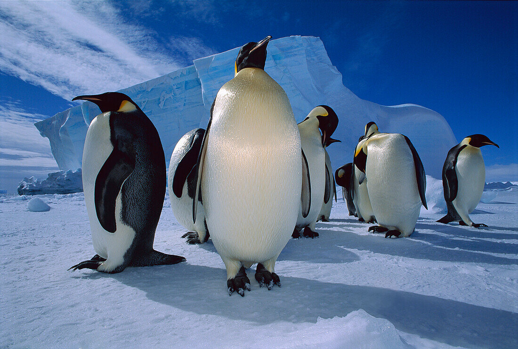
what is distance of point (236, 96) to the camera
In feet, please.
4.6ft.
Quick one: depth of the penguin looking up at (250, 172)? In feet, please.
4.5ft.
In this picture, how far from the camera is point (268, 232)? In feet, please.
4.7ft.
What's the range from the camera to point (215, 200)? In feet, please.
4.7ft.
